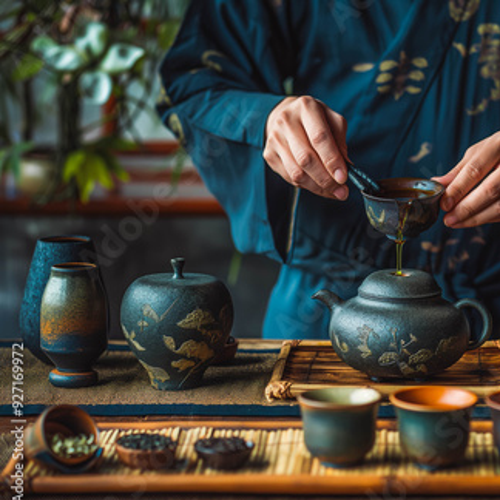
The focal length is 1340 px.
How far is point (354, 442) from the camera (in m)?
1.06
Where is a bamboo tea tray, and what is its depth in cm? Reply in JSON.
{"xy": [334, 371], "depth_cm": 132.3}
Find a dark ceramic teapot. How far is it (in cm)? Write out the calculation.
Position in the image: (400, 326)
Opposite edges: (331, 321), (489, 332)
Size in pixels = √((489 - 331)² + (332 - 321)²) = 158 px
True size ≈ 14.9 cm
Distance = focal length × true size / size in pixels = 1340 × 14.9 / 158 = 126.4 cm
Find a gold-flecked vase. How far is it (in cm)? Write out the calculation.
Position in the image: (73, 323)
Opposite edges: (73, 386), (74, 263)
Size in pixels = √((74 - 73)² + (386 - 263)²) = 123 px
True size ≈ 11.8 cm
Distance = focal length × true size / size in pixels = 1340 × 11.8 / 123 = 128.6 cm
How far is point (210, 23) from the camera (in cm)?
151.5
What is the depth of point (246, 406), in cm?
123.7
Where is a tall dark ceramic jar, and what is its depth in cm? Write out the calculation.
Position in the image: (176, 324)
Opposite edges: (170, 389), (182, 260)
Size in pixels = √((182 - 170)² + (389 - 260)²) = 130 px
True size ≈ 12.1 cm
Distance = focal length × true size / size in pixels = 1340 × 12.1 / 130 = 124.7 cm
